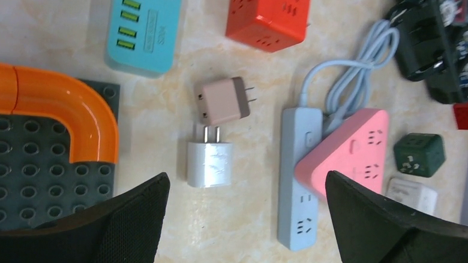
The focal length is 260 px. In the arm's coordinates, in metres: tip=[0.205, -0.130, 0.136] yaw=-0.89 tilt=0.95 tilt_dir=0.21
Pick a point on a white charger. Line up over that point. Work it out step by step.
White charger: pixel (210, 154)
Where the gripper would land: (180, 156)
Gap right in the picture: about 0.020 m
Gap up in the picture: about 0.004 m
Picture right, in the arm's axes = (cos(yaw), sin(yaw)) = (cos(-0.89), sin(-0.89)) = (0.629, -0.777)
Picture up, in the arm's axes = (-sin(yaw), cos(yaw)) = (0.777, 0.629)
Move = gap right * picture right + gap up * picture up = 0.020 * (0.629, -0.777) + 0.004 * (0.777, 0.629) = (0.016, -0.013) m
New position = tip + move = (0.205, -0.130) + (0.016, -0.013) = (0.221, -0.143) m
Distance to move = sqrt(0.016^2 + (-0.013)^2) = 0.021 m
Lined up before the move (within 0.02 m)? 0.021 >= 0.02, so no
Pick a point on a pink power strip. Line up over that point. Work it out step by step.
Pink power strip: pixel (350, 153)
Where the gripper would land: (180, 156)
Gap right in the picture: about 0.173 m
Gap up in the picture: about 0.001 m
Picture right, in the arm's axes = (cos(yaw), sin(yaw)) = (cos(-0.89), sin(-0.89)) = (0.629, -0.777)
Picture up, in the arm's axes = (-sin(yaw), cos(yaw)) = (0.777, 0.629)
Move = gap right * picture right + gap up * picture up = 0.173 * (0.629, -0.777) + 0.001 * (0.777, 0.629) = (0.110, -0.134) m
New position = tip + move = (0.205, -0.130) + (0.110, -0.134) = (0.315, -0.264) m
Distance to move = sqrt(0.110^2 + (-0.134)^2) = 0.173 m
Lined up before the move (within 0.02 m)? 0.173 >= 0.02, so no
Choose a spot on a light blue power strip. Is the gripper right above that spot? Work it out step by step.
Light blue power strip: pixel (144, 19)
Where the gripper would land: (180, 156)
Gap right in the picture: about -0.038 m
Gap up in the picture: about 0.113 m
Picture right, in the arm's axes = (cos(yaw), sin(yaw)) = (cos(-0.89), sin(-0.89)) = (0.629, -0.777)
Picture up, in the arm's axes = (-sin(yaw), cos(yaw)) = (0.777, 0.629)
Move = gap right * picture right + gap up * picture up = -0.038 * (0.629, -0.777) + 0.113 * (0.777, 0.629) = (0.064, 0.101) m
New position = tip + move = (0.205, -0.130) + (0.064, 0.101) = (0.269, -0.029) m
Distance to move = sqrt(0.064^2 + 0.101^2) = 0.120 m
Lined up (within 0.02 m)? 0.120 >= 0.02, so no
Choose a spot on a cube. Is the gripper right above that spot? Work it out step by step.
Cube: pixel (419, 150)
Where the gripper would land: (180, 156)
Gap right in the picture: about 0.379 m
Gap up in the picture: about -0.006 m (measured in the arm's xy plane; from this camera angle, the point appears above the landing spot)
Picture right, in the arm's axes = (cos(yaw), sin(yaw)) = (cos(-0.89), sin(-0.89)) = (0.629, -0.777)
Picture up, in the arm's axes = (-sin(yaw), cos(yaw)) = (0.777, 0.629)
Move = gap right * picture right + gap up * picture up = 0.379 * (0.629, -0.777) + (-0.006) * (0.777, 0.629) = (0.234, -0.298) m
New position = tip + move = (0.205, -0.130) + (0.234, -0.298) = (0.439, -0.428) m
Distance to move = sqrt(0.234^2 + (-0.298)^2) = 0.379 m
Lined up (within 0.02 m)? 0.379 >= 0.02, so no
